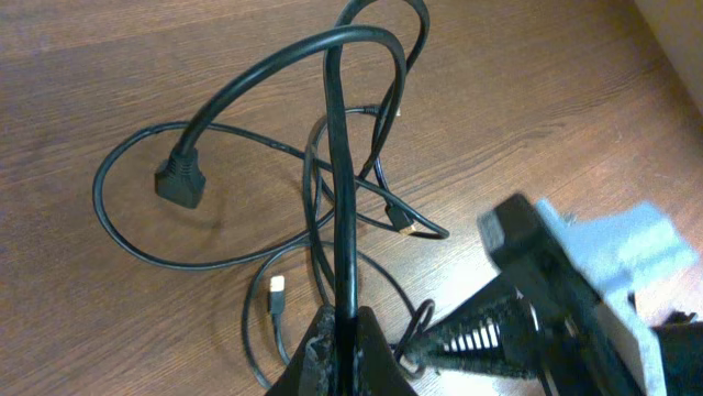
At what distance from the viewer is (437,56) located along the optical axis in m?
0.473

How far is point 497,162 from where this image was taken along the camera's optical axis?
46.5 cm

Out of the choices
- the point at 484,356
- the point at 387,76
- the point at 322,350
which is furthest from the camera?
the point at 387,76

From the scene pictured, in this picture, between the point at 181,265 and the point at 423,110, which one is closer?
the point at 181,265

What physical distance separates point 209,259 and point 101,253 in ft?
0.272

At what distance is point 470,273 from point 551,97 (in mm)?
319

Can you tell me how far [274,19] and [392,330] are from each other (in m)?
0.360

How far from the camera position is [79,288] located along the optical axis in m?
0.277

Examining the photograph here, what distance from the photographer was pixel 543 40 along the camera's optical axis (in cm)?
56.5

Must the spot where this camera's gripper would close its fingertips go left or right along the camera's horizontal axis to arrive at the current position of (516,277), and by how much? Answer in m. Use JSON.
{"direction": "right", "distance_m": 0.063}

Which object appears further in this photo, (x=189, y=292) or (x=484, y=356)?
(x=189, y=292)

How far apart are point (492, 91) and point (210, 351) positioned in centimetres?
46.3

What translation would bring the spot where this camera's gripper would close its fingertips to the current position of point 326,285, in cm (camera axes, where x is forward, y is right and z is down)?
(25.2, -2.4, 5.0)

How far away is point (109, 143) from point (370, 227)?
255 mm

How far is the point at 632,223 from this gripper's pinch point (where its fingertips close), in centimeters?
9.8

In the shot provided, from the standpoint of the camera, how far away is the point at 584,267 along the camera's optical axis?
0.119m

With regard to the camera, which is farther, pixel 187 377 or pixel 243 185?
pixel 243 185

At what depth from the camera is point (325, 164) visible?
1.222 feet

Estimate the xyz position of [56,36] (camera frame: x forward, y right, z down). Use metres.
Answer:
(0.316, -0.265, -0.145)

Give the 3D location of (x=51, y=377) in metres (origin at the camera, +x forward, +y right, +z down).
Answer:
(0.259, -0.221, 0.131)

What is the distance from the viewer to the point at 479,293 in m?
0.211

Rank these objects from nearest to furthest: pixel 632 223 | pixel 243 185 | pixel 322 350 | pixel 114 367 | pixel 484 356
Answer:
pixel 322 350 → pixel 632 223 → pixel 484 356 → pixel 114 367 → pixel 243 185

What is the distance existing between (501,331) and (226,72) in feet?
1.108

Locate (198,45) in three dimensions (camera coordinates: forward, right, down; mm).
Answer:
(360, -157, -156)

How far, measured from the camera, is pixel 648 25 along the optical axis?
2.294 feet

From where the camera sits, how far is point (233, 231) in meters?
0.329

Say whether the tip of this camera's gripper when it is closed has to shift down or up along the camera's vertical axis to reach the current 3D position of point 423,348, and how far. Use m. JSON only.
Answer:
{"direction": "down", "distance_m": 0.057}
